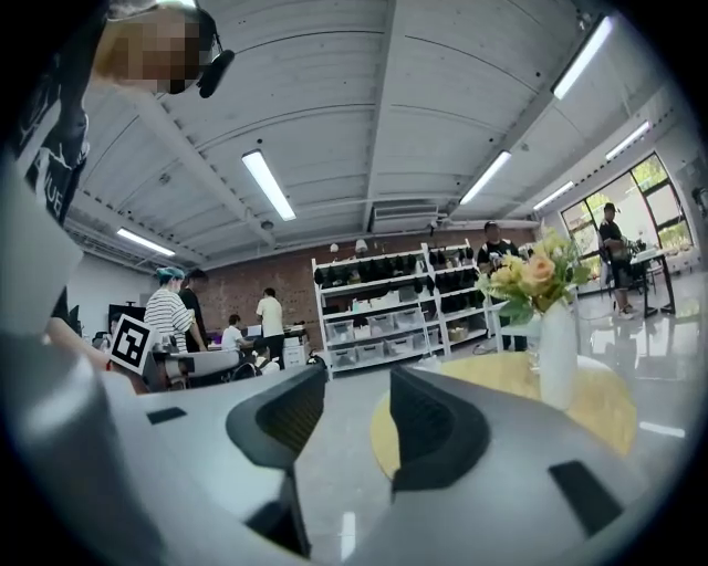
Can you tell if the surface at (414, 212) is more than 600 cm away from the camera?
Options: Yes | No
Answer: No
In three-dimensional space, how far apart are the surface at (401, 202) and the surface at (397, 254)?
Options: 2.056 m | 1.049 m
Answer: 1.049 m
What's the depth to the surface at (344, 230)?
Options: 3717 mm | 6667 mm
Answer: 3717 mm
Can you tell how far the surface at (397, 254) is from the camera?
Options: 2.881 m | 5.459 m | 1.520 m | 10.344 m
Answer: 2.881 m
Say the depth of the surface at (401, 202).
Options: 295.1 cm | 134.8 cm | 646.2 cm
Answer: 295.1 cm
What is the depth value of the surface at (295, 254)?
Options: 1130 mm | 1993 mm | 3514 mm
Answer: 3514 mm
